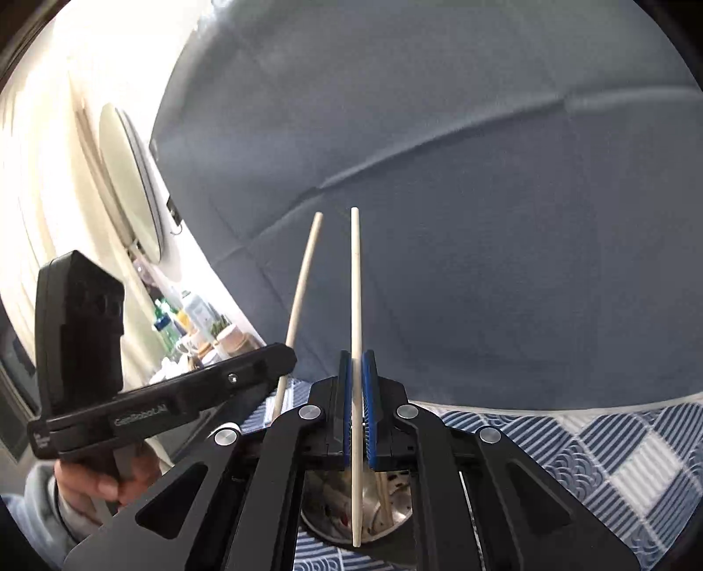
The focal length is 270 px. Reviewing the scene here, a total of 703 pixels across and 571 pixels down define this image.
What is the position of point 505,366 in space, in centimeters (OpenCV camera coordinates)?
(15.9, 7.6, 23.8)

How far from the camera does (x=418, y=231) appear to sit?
20.8 centimetres

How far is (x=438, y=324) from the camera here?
10.06 inches

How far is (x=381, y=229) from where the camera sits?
226mm

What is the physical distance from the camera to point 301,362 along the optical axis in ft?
1.68

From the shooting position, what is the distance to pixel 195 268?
575mm

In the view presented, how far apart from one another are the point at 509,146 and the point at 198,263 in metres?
0.61

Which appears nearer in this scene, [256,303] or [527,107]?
[527,107]

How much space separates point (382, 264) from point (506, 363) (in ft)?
0.53

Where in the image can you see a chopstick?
(357, 352)

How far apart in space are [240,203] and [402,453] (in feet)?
1.10

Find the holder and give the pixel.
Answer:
(374,518)

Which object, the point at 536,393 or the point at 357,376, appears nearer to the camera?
the point at 357,376

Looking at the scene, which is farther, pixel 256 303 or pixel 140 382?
pixel 140 382

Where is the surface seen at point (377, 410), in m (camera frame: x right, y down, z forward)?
(0.009, 0.038, 0.081)

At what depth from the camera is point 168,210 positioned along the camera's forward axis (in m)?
0.49

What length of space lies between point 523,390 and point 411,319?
0.512ft

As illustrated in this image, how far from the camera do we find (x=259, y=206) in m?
0.30

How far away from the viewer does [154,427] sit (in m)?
0.08
